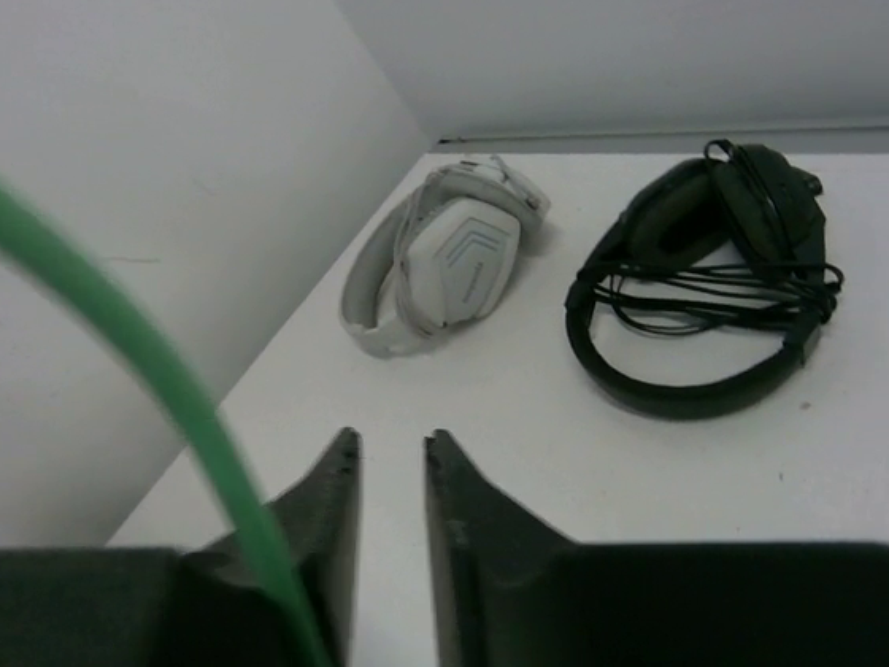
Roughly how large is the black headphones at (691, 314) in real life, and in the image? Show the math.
Physical span ≈ 18.1 cm
Opposite edges: (623, 402), (805, 171)
Span in pixels = √((805 - 623)² + (402 - 171)²) = 294 px
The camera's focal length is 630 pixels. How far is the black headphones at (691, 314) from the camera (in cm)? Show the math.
Distance = focal length · physical span / span in pixels = 630 · 18.1 / 294 = 38.8 cm
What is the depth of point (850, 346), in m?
0.36
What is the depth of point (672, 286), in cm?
45.9
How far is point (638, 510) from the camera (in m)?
0.38
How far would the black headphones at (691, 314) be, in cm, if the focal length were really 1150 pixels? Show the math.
Distance = focal length · physical span / span in pixels = 1150 · 18.1 / 294 = 70.8 cm
